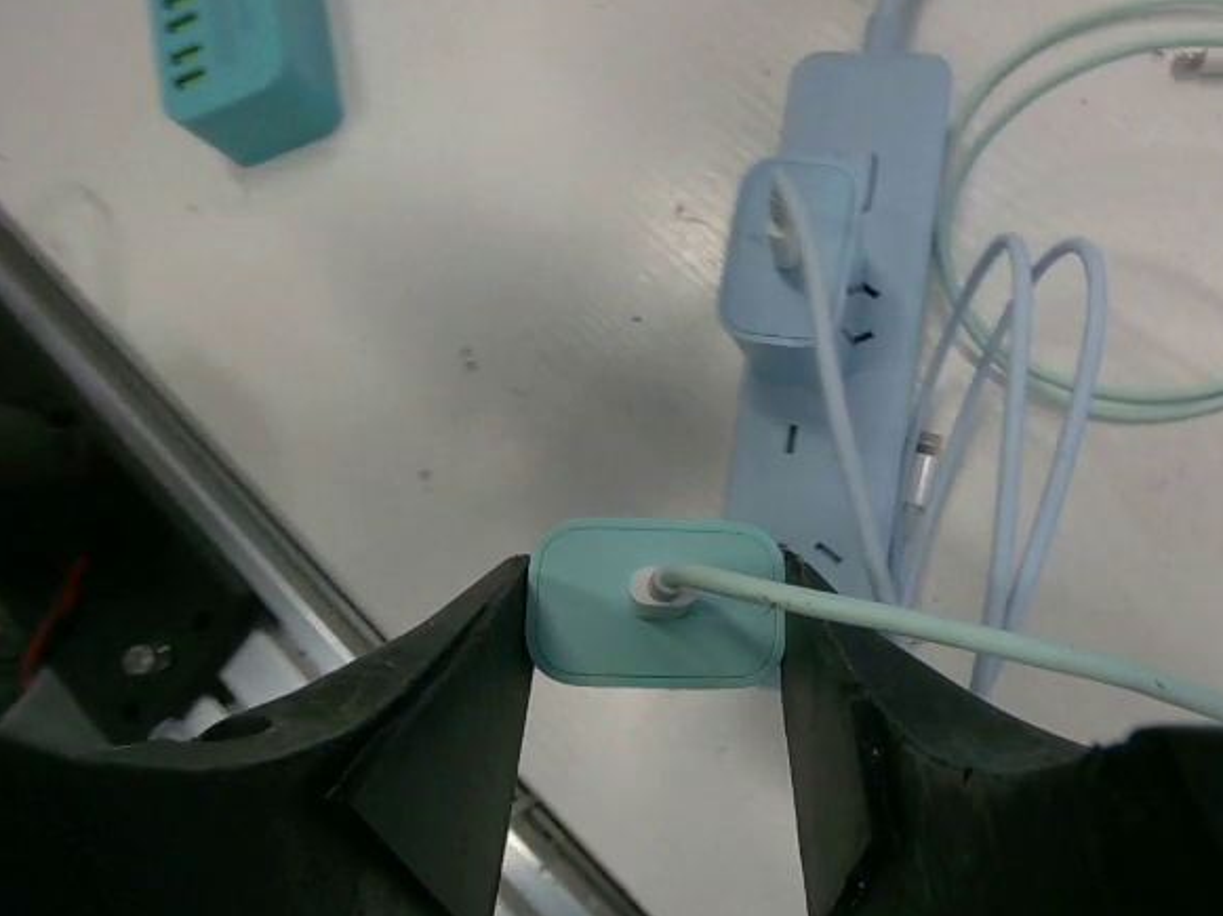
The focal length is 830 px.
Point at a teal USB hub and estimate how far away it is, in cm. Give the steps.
Pixel: (247, 60)
Edges: (158, 78), (335, 55)
Size in the image = sqrt((335 - 158)**2 + (78 - 55)**2) = 178 px
Actual size ~ 5.8 cm
Depth = focal length * actual size / size in the image = 830 * 5.8 / 178 = 27.0 cm
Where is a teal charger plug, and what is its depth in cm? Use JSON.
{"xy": [598, 607], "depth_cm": 13.2}
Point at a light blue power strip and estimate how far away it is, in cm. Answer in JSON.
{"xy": [883, 137], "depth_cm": 22.0}
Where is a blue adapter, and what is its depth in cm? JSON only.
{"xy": [790, 276], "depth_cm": 17.9}
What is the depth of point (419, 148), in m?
0.287
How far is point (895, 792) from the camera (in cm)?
6.1
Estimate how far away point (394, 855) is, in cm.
7.8
